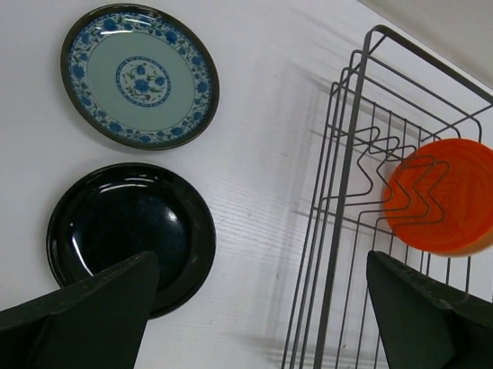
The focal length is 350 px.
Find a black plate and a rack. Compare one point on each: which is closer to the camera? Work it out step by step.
Black plate: at (125, 210), depth ≈ 33.9 cm
Rack: at (398, 101), depth ≈ 53.2 cm
Depths: 33.9 < 53.2
Answer: black plate
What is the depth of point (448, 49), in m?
0.591
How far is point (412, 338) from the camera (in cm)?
10.2
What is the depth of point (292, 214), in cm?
42.9
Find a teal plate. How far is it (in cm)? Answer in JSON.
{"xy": [139, 75], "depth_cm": 35.8}
